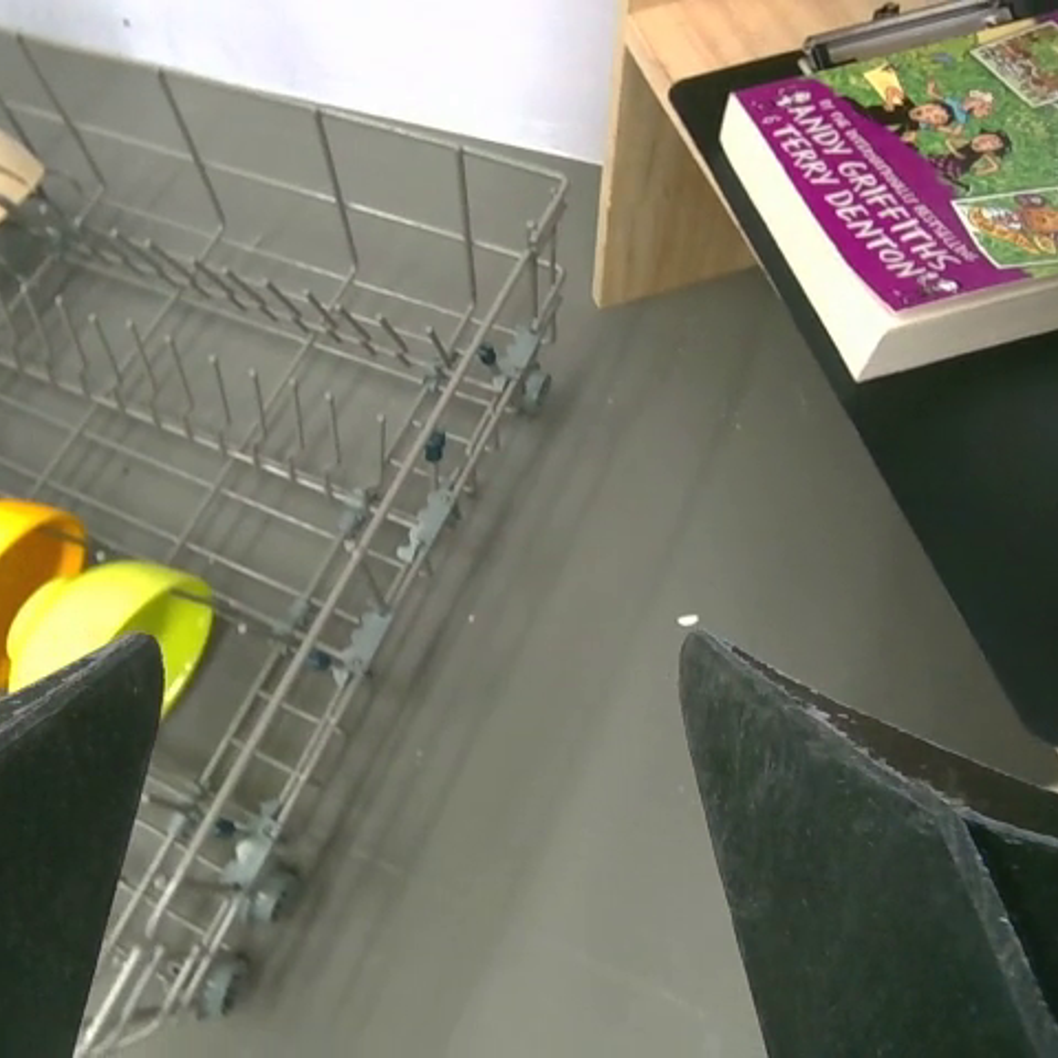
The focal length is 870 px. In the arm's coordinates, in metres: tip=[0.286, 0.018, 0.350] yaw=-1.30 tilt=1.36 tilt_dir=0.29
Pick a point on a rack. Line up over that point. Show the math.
Rack: pixel (366, 644)
Going straight down, the gripper lands at: (478, 875)
Gap right in the image ≈ -0.058 m
Gap up in the image ≈ 0.114 m
Image right, in the arm's axes = (cos(yaw), sin(yaw)) = (cos(-1.30), sin(-1.30)) = (0.267, -0.964)
Image up, in the arm's axes = (-sin(yaw), cos(yaw)) = (0.964, 0.267)
Move = gap right × image right + gap up × image up = -0.058 × (0.267, -0.964) + 0.114 × (0.964, 0.267) = (0.094, 0.086) m
Target = tip + move = (0.286, 0.018) + (0.094, 0.086) = (0.380, 0.104) m
Distance to move = √(0.094² + 0.086²) = 0.127 m
Lined up to begin with (within 0.02 m)? 0.127 ≥ 0.02, so no
